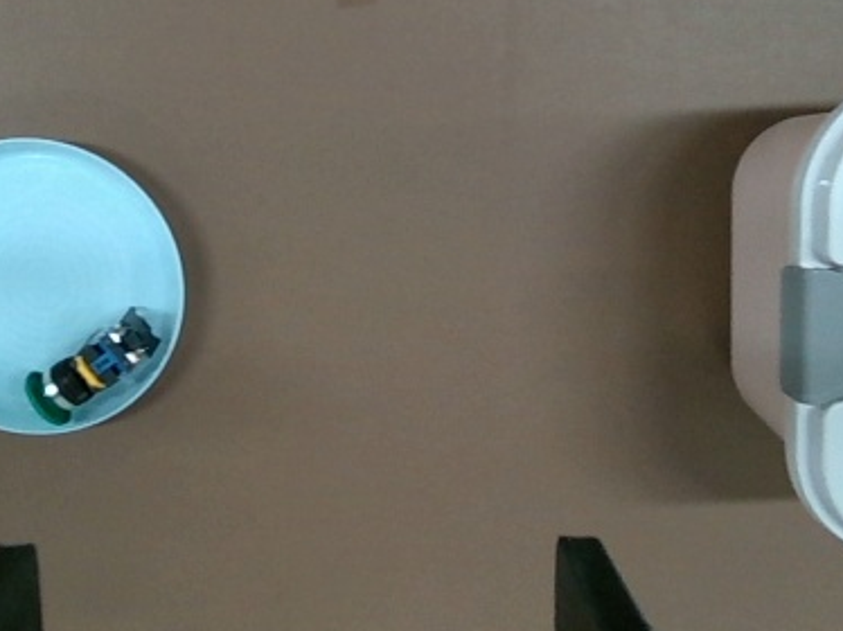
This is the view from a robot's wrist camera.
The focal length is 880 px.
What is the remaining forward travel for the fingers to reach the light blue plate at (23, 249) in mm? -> 383 millimetres
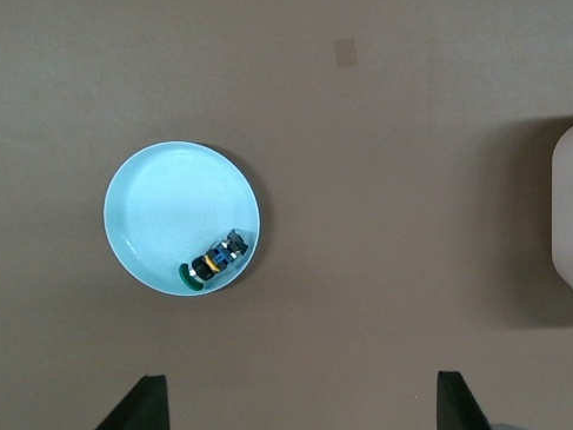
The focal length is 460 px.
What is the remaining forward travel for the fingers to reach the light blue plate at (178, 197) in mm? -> 386 millimetres
